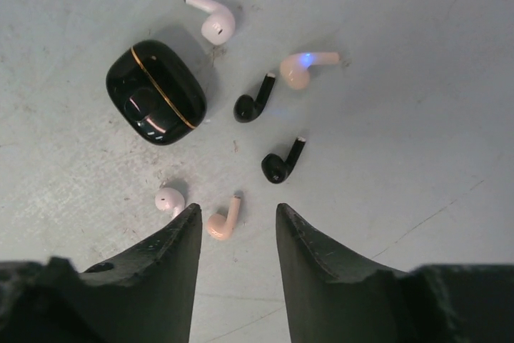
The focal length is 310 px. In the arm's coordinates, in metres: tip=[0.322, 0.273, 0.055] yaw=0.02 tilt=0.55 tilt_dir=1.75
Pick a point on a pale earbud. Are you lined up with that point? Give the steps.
Pale earbud: at (295, 63)
Spot straight below the gripper: (245, 174)
Gap right in the image ~ 0.027 m
Gap up in the image ~ 0.065 m
Image right, in the arm's axes = (cos(yaw), sin(yaw)) = (cos(0.02), sin(0.02)) = (1.000, 0.020)
Image up, in the arm's axes = (-sin(yaw), cos(yaw)) = (-0.020, 1.000)
Move = gap right * image right + gap up * image up = 0.027 * (1.000, 0.020) + 0.065 * (-0.020, 1.000) = (0.026, 0.066) m
Target = tip + move = (0.322, 0.273) + (0.026, 0.066) = (0.348, 0.339) m
Distance to move = sqrt(0.026**2 + 0.066**2) = 0.071 m
Lined up (within 0.02 m)? 0.071 >= 0.02, so no
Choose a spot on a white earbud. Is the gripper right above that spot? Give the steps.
White earbud: at (170, 198)
Spot straight below the gripper: (245, 174)
Gap right in the image ~ -0.046 m
Gap up in the image ~ -0.013 m
Image right, in the arm's axes = (cos(yaw), sin(yaw)) = (cos(0.02), sin(0.02)) = (1.000, 0.020)
Image up, in the arm's axes = (-sin(yaw), cos(yaw)) = (-0.020, 1.000)
Move = gap right * image right + gap up * image up = -0.046 * (1.000, 0.020) + (-0.013) * (-0.020, 1.000) = (-0.046, -0.014) m
Target = tip + move = (0.322, 0.273) + (-0.046, -0.014) = (0.276, 0.259) m
Distance to move = sqrt((-0.046)**2 + (-0.014)**2) = 0.048 m
Lined up (within 0.02 m)? 0.048 >= 0.02, so no
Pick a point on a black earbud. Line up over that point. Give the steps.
Black earbud: at (277, 168)
Spot straight below the gripper: (245, 174)
Gap right in the image ~ 0.019 m
Gap up in the image ~ 0.008 m
Image right, in the arm's axes = (cos(yaw), sin(yaw)) = (cos(0.02), sin(0.02)) = (1.000, 0.020)
Image up, in the arm's axes = (-sin(yaw), cos(yaw)) = (-0.020, 1.000)
Move = gap right * image right + gap up * image up = 0.019 * (1.000, 0.020) + 0.008 * (-0.020, 1.000) = (0.019, 0.008) m
Target = tip + move = (0.322, 0.273) + (0.019, 0.008) = (0.341, 0.281) m
Distance to move = sqrt(0.019**2 + 0.008**2) = 0.021 m
Lined up to begin with (within 0.02 m)? 0.021 >= 0.02, so no
